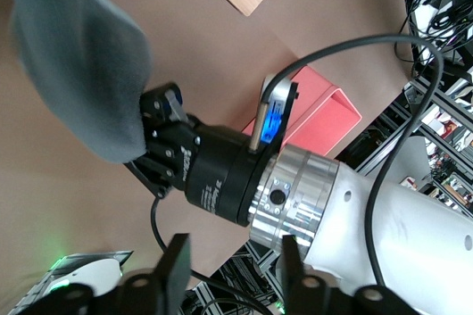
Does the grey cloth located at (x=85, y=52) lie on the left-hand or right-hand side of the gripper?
left
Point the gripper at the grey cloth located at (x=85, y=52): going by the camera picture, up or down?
up
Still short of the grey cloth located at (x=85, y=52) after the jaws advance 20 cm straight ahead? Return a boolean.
False
